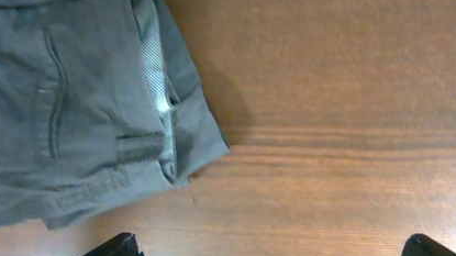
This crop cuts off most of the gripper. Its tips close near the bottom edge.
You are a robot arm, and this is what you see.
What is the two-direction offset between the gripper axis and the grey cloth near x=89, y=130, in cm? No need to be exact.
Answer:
left 18 cm and down 8 cm
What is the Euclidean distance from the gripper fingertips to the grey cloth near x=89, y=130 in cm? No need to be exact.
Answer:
31 cm
